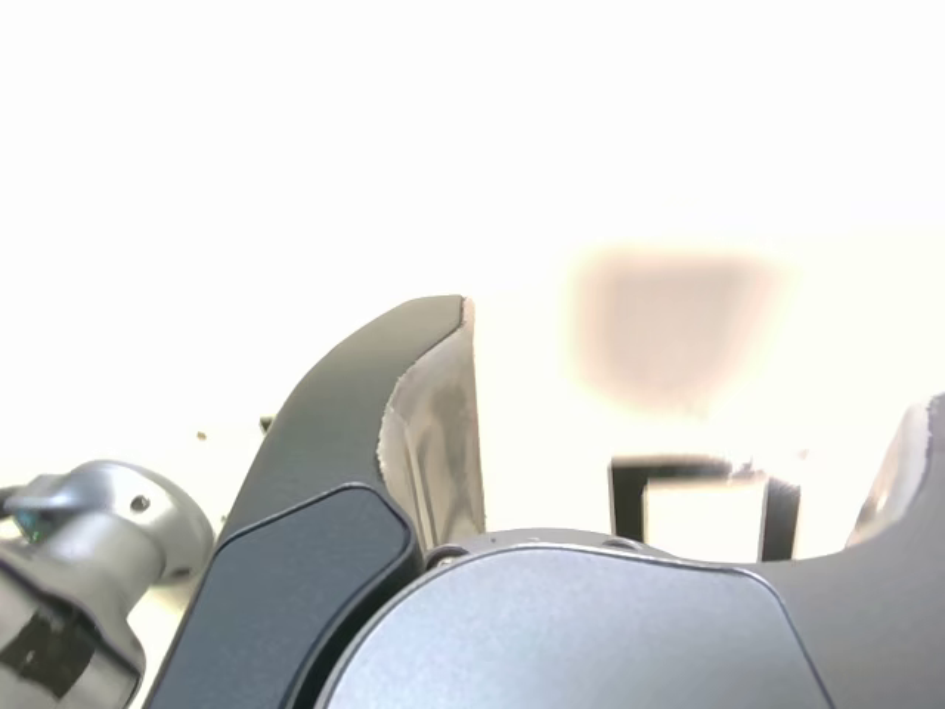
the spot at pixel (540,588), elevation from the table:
8.3 inches.
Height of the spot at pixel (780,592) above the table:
8.2 inches.
